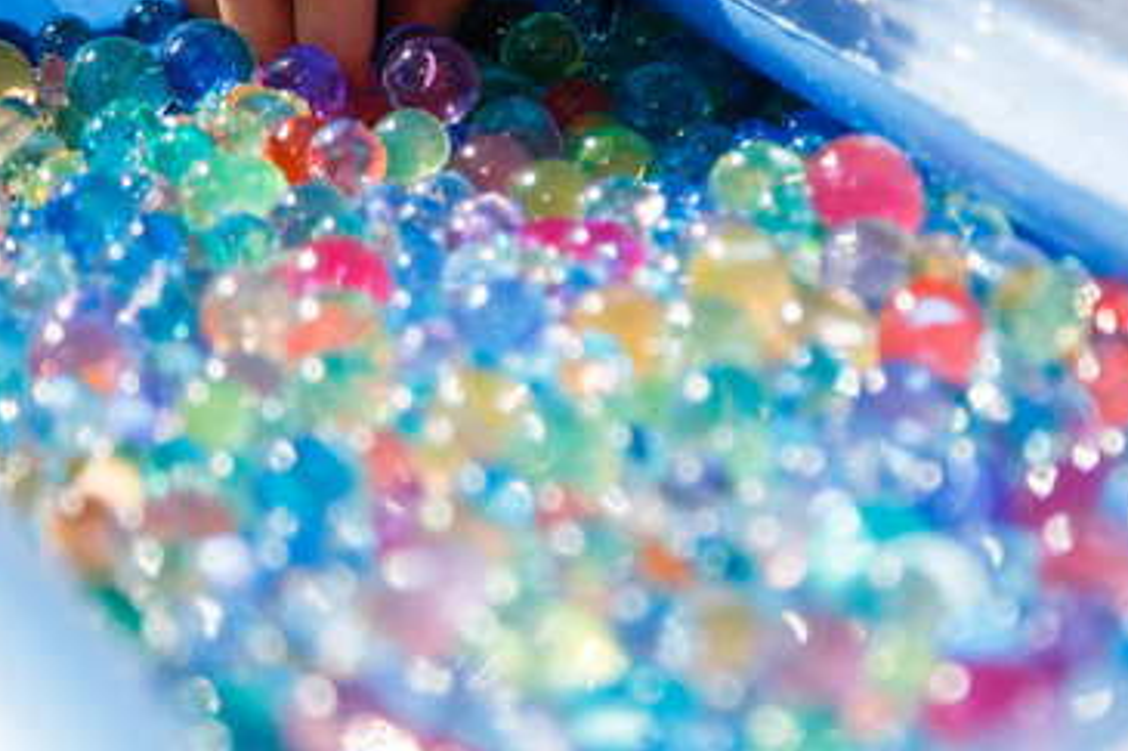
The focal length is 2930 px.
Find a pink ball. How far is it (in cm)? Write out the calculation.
Location: (866, 183)
Endpoints: (811, 168), (922, 199)
Apparent size = √((922 - 811)² + (199 - 168)²) = 115 px
Real size ≈ 2.1 cm
Distance = focal length · real size / apparent size = 2930 · 2.1 / 115 = 53.5 cm
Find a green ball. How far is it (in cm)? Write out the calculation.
Location: (115, 75)
Endpoints: (69, 72), (165, 78)
Apparent size = √((165 - 69)² + (78 - 72)²) = 96 px
Real size ≈ 1.9 cm
Distance = focal length · real size / apparent size = 2930 · 1.9 / 96 = 58.0 cm
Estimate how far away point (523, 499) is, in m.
0.46
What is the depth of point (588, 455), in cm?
46.7
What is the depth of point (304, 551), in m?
0.46
